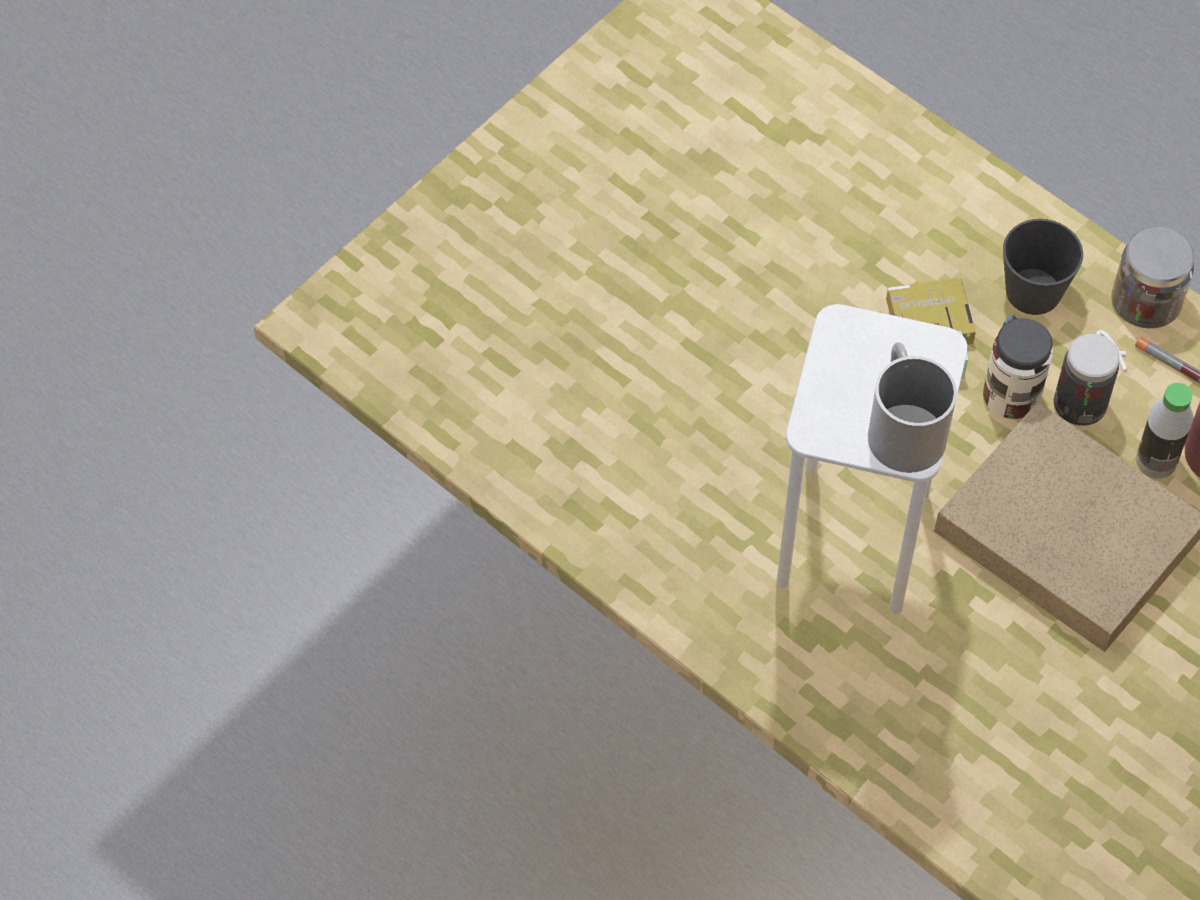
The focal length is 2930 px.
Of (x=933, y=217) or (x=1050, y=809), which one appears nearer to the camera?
(x=1050, y=809)

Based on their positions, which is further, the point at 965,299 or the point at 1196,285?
the point at 1196,285

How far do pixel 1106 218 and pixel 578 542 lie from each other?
5.097 ft

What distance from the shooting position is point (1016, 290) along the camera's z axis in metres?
3.33

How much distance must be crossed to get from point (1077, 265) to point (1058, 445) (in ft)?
0.73

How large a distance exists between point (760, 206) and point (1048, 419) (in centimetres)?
44.5

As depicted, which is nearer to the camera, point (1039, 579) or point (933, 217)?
point (1039, 579)

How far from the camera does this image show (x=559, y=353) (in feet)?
10.96

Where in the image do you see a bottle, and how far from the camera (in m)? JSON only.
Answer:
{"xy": [1166, 432], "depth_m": 3.176}

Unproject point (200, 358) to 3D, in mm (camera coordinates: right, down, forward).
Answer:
(-592, -136, 4334)

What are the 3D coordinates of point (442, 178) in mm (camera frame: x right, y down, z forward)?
(-186, -321, 3463)

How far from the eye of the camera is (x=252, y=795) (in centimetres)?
398.0

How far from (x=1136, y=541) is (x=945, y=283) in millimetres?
393

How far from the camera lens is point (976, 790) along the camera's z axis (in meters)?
3.07

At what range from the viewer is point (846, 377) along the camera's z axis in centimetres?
296.0

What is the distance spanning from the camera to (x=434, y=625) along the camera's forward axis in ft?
13.49

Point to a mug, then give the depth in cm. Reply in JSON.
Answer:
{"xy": [911, 412], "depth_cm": 293.5}

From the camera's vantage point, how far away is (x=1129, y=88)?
15.074 feet

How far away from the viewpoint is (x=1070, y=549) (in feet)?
10.38
